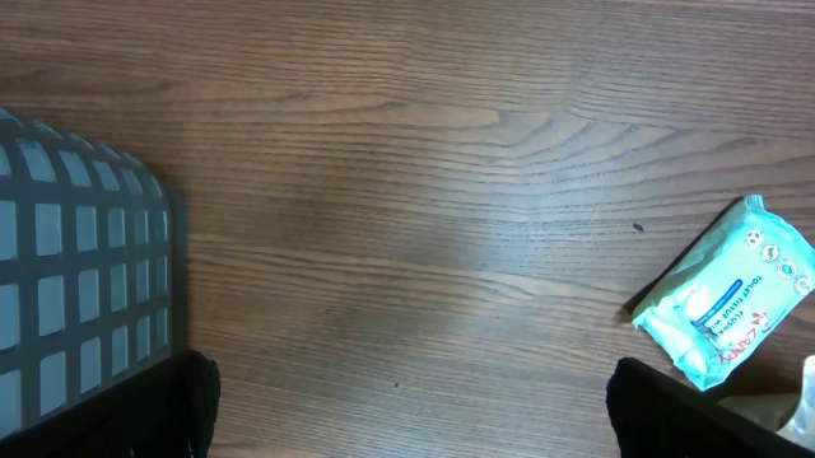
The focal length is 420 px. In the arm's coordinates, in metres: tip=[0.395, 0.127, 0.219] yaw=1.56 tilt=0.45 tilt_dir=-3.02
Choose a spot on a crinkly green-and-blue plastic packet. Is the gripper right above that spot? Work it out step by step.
Crinkly green-and-blue plastic packet: pixel (722, 298)
Spot straight below the gripper: (426, 271)
Gap right in the picture ≈ 0.202 m
Gap up in the picture ≈ -0.013 m
Picture right, in the arm's axes = (cos(yaw), sin(yaw)) = (cos(1.56), sin(1.56)) = (0.011, 1.000)
Picture up, in the arm's axes = (-sin(yaw), cos(yaw)) = (-1.000, 0.011)
Move = gap right × picture right + gap up × picture up = 0.202 × (0.011, 1.000) + (-0.013) × (-1.000, 0.011) = (0.015, 0.202) m
New position = tip + move = (0.395, 0.127) + (0.015, 0.202) = (0.410, 0.329) m
Length of the move = √(0.015² + 0.202²) = 0.203 m
Lined up (within 0.02 m)? 0.203 ≥ 0.02, so no
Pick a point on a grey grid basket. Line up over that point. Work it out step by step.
Grey grid basket: pixel (85, 218)
Spot straight below the gripper: (426, 271)
Gap right in the picture ≈ -0.173 m
Gap up in the picture ≈ 0.038 m
Picture right, in the arm's axes = (cos(yaw), sin(yaw)) = (cos(1.56), sin(1.56)) = (0.011, 1.000)
Picture up, in the arm's axes = (-sin(yaw), cos(yaw)) = (-1.000, 0.011)
Move = gap right × picture right + gap up × picture up = -0.173 × (0.011, 1.000) + 0.038 × (-1.000, 0.011) = (-0.040, -0.173) m
New position = tip + move = (0.395, 0.127) + (-0.040, -0.173) = (0.355, -0.046) m
Length of the move = √((-0.040)² + (-0.173)²) = 0.178 m
Lined up before moving (within 0.02 m)? 0.178 ≥ 0.02, so no
